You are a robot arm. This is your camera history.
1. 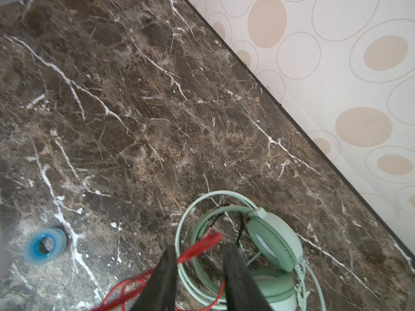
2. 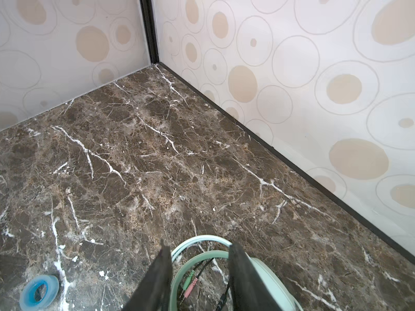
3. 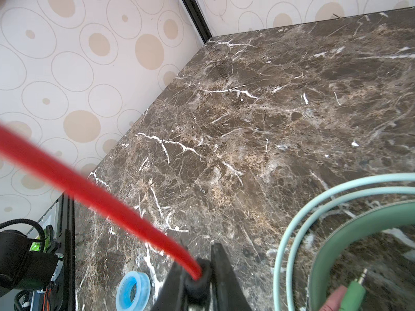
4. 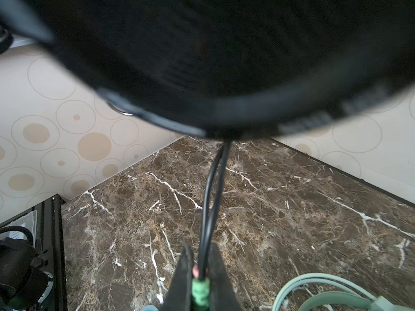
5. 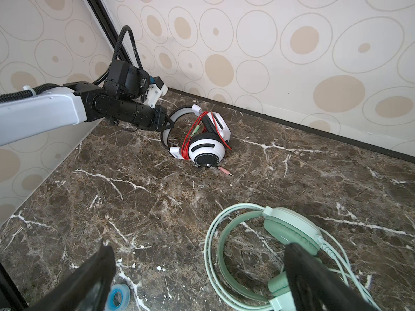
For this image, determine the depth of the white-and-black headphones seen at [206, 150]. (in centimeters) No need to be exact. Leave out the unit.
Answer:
43
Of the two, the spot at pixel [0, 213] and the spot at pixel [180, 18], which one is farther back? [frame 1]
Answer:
spot at pixel [180, 18]
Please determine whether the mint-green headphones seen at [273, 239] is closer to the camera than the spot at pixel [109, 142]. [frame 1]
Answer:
yes
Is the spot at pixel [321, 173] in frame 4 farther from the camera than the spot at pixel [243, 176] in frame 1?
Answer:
yes
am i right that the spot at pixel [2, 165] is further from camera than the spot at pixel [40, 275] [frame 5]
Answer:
yes
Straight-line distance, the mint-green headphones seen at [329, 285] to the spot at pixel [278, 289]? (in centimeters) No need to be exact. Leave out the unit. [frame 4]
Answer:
9
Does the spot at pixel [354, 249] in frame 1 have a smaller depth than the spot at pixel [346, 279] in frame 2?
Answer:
no
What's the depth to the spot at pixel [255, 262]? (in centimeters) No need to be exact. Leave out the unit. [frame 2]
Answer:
29
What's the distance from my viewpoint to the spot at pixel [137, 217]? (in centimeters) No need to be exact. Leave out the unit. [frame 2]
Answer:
39
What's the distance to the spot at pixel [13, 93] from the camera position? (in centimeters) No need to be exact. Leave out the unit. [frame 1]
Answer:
32
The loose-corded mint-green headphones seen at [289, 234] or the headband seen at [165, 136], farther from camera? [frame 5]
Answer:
headband
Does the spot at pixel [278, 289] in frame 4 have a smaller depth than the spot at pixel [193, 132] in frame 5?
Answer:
yes
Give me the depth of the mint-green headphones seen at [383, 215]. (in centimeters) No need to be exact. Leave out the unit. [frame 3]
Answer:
14
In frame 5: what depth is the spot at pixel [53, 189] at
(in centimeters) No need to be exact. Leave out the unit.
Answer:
54
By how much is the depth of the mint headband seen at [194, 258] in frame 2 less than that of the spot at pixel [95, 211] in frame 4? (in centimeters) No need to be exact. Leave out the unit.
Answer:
20
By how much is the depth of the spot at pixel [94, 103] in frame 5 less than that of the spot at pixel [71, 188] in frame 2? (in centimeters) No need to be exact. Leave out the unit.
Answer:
7
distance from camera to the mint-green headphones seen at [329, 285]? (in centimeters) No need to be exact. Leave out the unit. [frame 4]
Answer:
33
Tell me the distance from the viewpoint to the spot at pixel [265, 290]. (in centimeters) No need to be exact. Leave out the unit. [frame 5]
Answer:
35
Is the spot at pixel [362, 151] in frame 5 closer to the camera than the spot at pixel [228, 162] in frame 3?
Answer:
no
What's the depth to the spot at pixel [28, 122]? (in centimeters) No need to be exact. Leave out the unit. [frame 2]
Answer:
50
